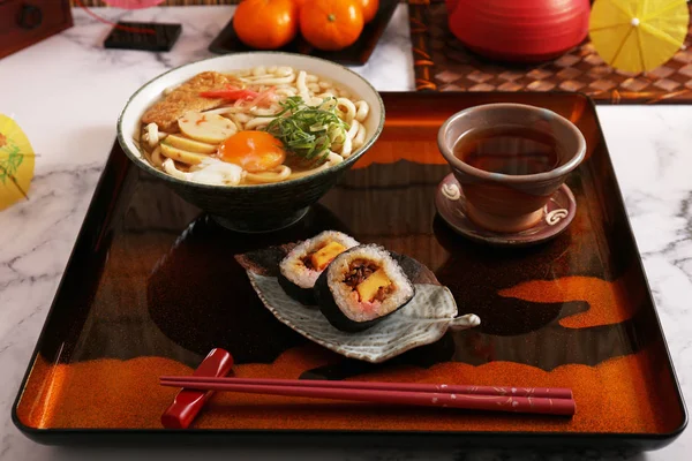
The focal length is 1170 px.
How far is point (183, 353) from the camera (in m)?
0.692
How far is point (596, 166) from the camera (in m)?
0.838
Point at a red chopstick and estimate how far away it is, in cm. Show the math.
Location: (382, 394)
Edge pixels: (160, 380), (572, 408)
Size in the image = sqrt((572 - 160)^2 + (408 - 380)^2) = 413 px
True size ≈ 22.6 cm
Depth = focal length * true size / size in the image = 1170 * 22.6 / 413 = 64.0 cm
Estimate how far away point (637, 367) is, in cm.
67.8
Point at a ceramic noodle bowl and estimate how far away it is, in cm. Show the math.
Location: (252, 197)
Edge pixels: (125, 151), (374, 142)
Size in the image = sqrt((374 - 125)^2 + (151 - 142)^2) = 249 px
True size ≈ 16.1 cm
Depth = focal length * true size / size in the image = 1170 * 16.1 / 249 = 75.7 cm
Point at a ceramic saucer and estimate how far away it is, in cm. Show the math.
Location: (519, 239)
Edge pixels: (437, 210), (571, 221)
Size in the image = sqrt((571 - 437)^2 + (221 - 210)^2) = 134 px
True size ≈ 8.9 cm
Depth = focal length * true size / size in the image = 1170 * 8.9 / 134 = 77.7 cm
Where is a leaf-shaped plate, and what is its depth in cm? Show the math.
Location: (377, 337)
Edge pixels: (257, 293), (479, 323)
Size in the image = sqrt((479 - 257)^2 + (323 - 293)^2) = 224 px
True size ≈ 13.3 cm
Depth = focal length * true size / size in the image = 1170 * 13.3 / 224 = 69.5 cm
